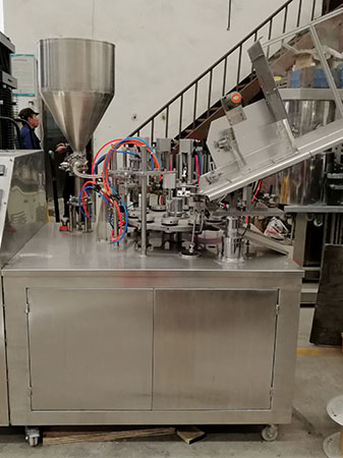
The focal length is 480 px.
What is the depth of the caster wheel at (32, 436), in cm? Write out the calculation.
Edges: (32, 427), (32, 447)
True size ≈ 9.1 cm
Size in the image = 447 − 427 = 20 px
Depth = focal length × true size / size in the image = 480 × 9.1 / 20 = 218.4 cm
